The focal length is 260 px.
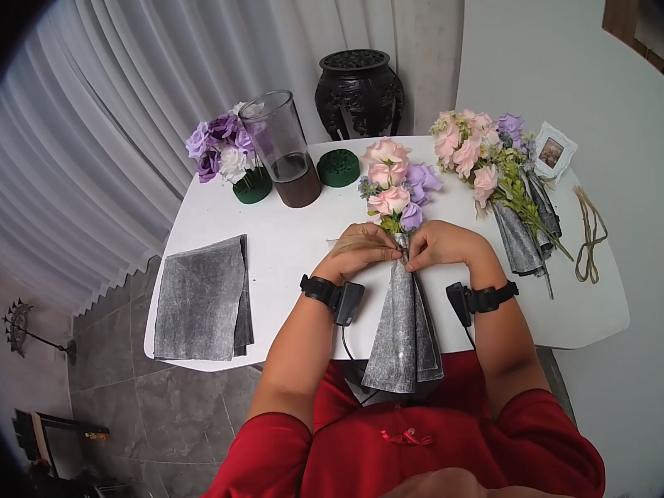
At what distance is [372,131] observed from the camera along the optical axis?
0.961m

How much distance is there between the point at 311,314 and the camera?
37.4cm

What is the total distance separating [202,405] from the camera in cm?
107.4

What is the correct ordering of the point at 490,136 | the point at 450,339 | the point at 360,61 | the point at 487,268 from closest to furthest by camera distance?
1. the point at 487,268
2. the point at 450,339
3. the point at 490,136
4. the point at 360,61

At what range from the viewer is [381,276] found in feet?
1.449

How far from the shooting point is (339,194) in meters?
0.569

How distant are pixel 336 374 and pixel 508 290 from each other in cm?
46.0

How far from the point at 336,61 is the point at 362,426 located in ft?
3.734

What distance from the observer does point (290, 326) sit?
1.222 ft

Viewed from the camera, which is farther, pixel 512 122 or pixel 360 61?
pixel 360 61

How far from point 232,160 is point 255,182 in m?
0.116

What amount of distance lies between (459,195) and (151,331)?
79.5 centimetres

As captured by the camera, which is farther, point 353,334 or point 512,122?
point 512,122

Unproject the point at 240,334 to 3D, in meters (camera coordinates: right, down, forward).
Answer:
(-0.176, 0.159, 0.446)

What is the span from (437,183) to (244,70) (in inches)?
40.13

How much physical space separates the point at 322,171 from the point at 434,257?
335mm

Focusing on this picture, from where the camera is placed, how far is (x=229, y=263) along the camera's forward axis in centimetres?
52.6

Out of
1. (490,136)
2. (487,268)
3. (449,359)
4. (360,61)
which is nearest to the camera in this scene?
(487,268)

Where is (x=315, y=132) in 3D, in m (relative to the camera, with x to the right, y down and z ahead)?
(-0.086, -0.572, 1.160)

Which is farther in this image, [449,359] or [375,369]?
[449,359]

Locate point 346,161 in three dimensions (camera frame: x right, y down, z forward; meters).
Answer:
(0.031, -0.204, 0.569)

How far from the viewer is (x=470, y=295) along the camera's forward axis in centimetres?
34.6

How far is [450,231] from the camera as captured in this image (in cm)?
33.4
